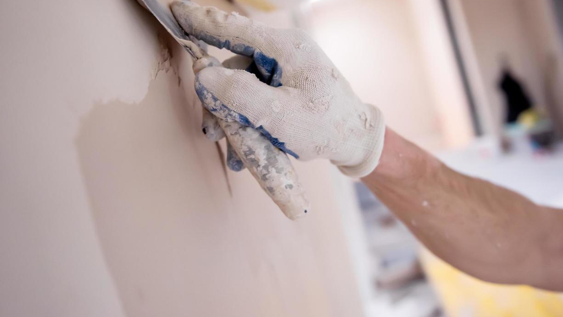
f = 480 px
the trowel handle width ... 25 mm
the white work glove real width ... 97 mm
the putty knife depth value ... 317 mm
straight-line distance the white work glove seen at (284, 90) to the putty knife seen at (237, 133) ... 43 mm
